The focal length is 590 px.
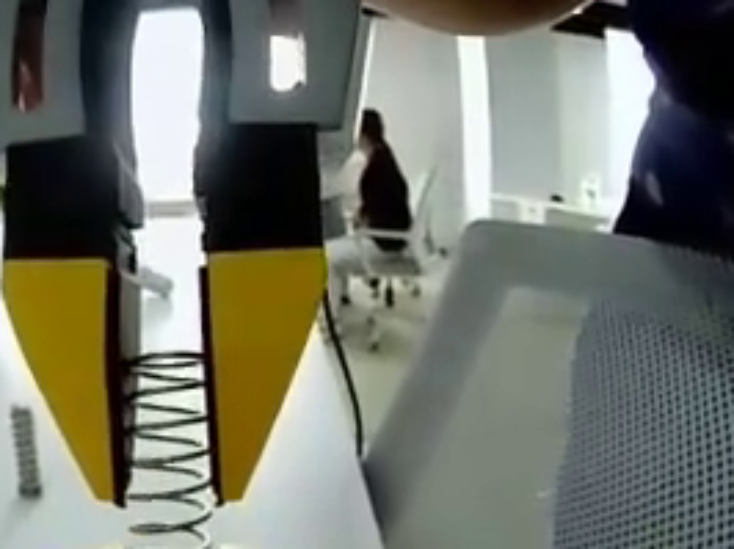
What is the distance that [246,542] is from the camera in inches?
10.52

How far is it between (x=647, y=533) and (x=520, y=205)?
14.070 feet

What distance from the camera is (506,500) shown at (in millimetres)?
263

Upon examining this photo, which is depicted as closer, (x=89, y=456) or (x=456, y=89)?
(x=89, y=456)

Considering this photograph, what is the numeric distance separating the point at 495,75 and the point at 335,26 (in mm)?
4718

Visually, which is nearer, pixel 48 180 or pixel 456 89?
pixel 48 180

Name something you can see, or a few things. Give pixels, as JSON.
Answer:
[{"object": "small metal spring", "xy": [175, 486]}]

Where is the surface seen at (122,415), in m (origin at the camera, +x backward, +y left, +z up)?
(-0.094, 0.042, -0.025)

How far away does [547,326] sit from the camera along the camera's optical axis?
0.290 metres

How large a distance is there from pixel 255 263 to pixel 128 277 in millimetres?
25

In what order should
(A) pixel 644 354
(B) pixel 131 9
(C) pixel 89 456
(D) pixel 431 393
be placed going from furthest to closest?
(D) pixel 431 393 → (A) pixel 644 354 → (B) pixel 131 9 → (C) pixel 89 456

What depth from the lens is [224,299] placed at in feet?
0.311

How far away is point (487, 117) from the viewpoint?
4.373 meters

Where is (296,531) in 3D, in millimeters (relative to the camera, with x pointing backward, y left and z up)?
(-283, 30, -133)

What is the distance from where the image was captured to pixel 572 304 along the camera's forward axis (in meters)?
0.279

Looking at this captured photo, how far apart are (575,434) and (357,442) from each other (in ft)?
0.599

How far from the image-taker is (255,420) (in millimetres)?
96

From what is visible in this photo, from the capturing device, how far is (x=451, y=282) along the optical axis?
0.352 m
